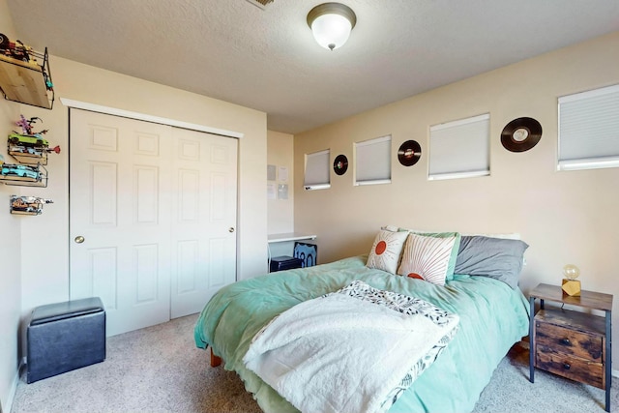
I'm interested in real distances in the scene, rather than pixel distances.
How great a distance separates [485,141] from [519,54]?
70 cm

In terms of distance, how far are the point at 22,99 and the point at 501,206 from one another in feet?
11.8

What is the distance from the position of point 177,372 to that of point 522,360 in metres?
2.59

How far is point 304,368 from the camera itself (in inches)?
43.8

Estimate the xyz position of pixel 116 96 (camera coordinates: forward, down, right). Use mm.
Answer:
(2525, -1011, -1769)

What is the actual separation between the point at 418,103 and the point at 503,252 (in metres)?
1.73

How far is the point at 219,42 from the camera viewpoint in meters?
2.04

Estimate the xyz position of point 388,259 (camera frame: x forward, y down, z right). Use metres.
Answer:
(2.39, 0.46, 0.69)

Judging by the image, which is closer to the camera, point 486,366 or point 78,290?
point 486,366

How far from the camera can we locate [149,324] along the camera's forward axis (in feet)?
8.98

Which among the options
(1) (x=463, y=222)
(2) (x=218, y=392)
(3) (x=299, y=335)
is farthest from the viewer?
(1) (x=463, y=222)

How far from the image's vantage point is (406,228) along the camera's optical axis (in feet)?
9.95

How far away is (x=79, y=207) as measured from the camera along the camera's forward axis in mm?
2373

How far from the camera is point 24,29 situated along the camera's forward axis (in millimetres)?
1893

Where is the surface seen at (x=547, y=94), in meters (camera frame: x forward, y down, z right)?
(2.16, -0.88, 1.87)

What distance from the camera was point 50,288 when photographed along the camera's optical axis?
87.8 inches

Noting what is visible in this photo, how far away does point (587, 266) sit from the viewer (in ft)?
6.59

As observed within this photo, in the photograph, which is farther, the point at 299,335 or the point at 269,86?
the point at 269,86

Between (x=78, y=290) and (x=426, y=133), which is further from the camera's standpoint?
(x=426, y=133)

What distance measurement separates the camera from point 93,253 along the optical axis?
2441mm

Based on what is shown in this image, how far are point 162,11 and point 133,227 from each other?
1863mm

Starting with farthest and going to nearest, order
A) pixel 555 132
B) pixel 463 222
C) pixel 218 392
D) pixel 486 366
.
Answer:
1. pixel 463 222
2. pixel 555 132
3. pixel 218 392
4. pixel 486 366

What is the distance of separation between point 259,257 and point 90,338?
179 cm
